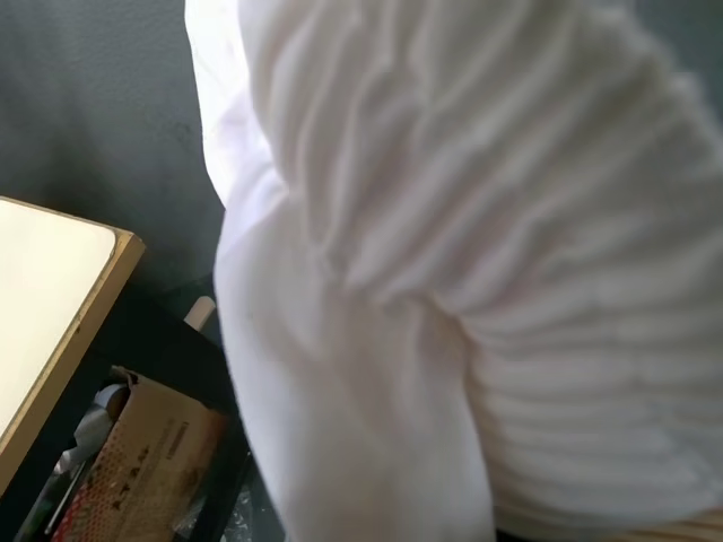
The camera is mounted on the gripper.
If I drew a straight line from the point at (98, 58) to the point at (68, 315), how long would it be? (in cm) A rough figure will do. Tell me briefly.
Just about 52 centimeters.
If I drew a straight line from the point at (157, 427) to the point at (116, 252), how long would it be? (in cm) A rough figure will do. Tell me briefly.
Just about 48 centimeters.
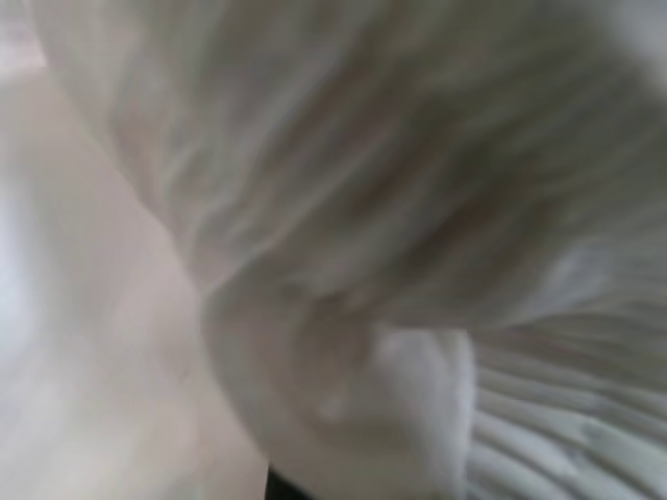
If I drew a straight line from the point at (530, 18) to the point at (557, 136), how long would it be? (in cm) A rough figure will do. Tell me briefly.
Just about 3 centimeters.
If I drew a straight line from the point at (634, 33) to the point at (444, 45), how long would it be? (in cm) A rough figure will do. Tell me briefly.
Just about 6 centimeters.
